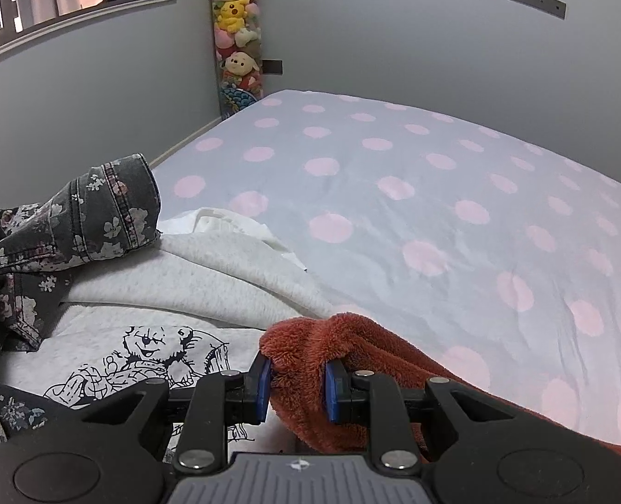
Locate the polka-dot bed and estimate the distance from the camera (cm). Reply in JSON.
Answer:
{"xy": [389, 209], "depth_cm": 56.8}

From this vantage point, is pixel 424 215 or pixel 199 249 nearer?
pixel 199 249

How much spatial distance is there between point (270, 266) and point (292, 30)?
1746mm

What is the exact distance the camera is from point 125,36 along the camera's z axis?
3.696ft

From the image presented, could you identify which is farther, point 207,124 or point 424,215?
point 207,124

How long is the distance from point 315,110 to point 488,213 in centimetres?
57.3

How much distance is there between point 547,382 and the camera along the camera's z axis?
0.330m

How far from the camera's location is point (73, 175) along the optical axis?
1154 mm

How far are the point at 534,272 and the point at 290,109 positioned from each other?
763 mm

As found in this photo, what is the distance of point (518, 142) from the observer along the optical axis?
0.866 metres

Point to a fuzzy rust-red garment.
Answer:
(371, 352)

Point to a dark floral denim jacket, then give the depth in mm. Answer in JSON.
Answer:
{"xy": [43, 232], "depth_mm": 201}

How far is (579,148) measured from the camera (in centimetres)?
128.6

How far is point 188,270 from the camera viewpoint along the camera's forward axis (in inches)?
11.55

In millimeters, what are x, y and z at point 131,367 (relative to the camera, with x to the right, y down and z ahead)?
(-123, 78, 205)

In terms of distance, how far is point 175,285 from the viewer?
27.3 cm

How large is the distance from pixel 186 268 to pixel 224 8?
1740 mm

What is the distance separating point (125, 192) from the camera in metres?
0.240

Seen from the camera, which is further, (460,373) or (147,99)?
(147,99)

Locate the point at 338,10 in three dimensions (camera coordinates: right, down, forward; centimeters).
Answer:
(15.0, -123.0, 142.7)
